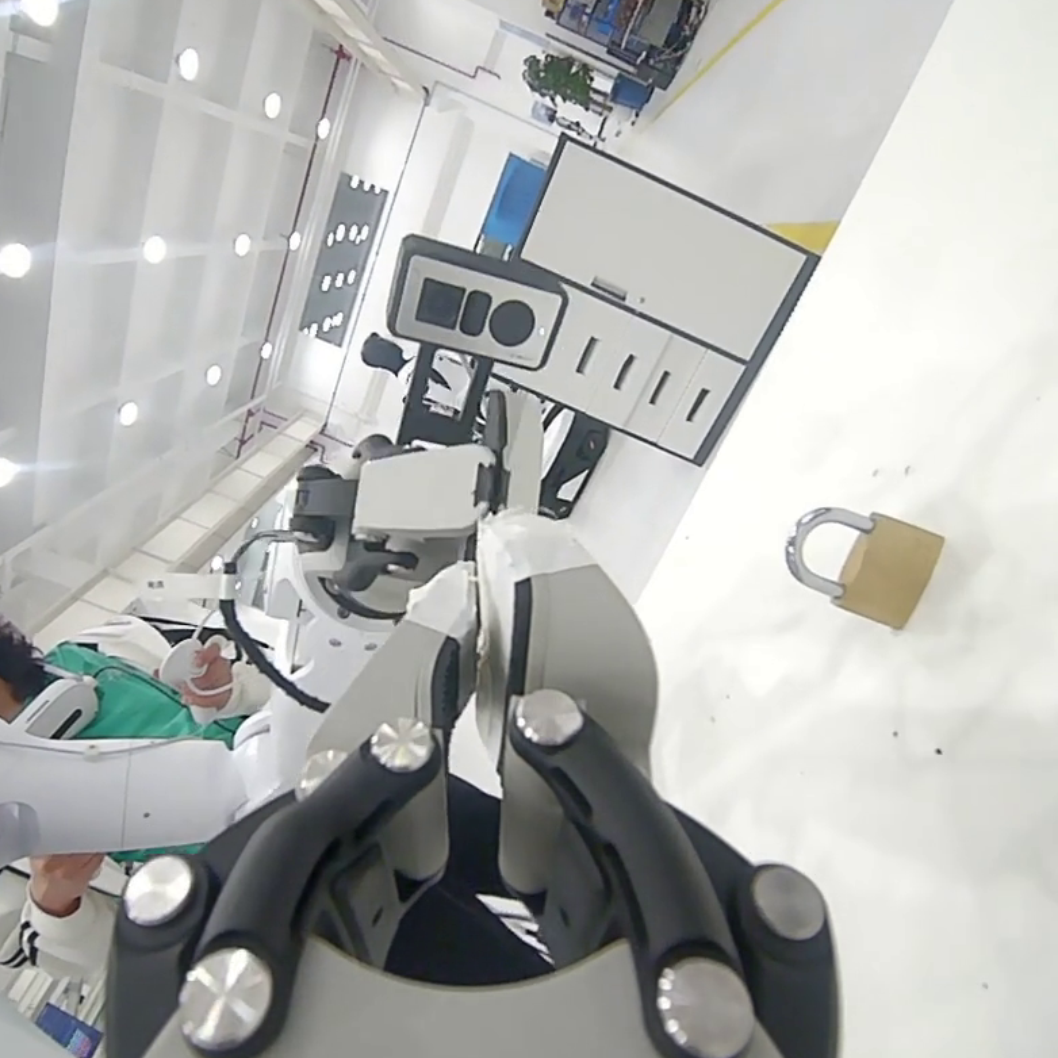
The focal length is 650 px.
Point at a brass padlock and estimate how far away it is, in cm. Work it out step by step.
Pixel: (889, 566)
Endpoints: (841, 608), (877, 513)
Span in pixels = √((877 - 841)² + (608 - 513)²) = 102 px
Real span ≈ 4.4 cm
Distance = focal length × real span / span in pixels = 650 × 4.4 / 102 = 28.0 cm
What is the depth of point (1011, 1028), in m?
0.180
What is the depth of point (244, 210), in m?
5.488
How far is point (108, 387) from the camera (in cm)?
496.3
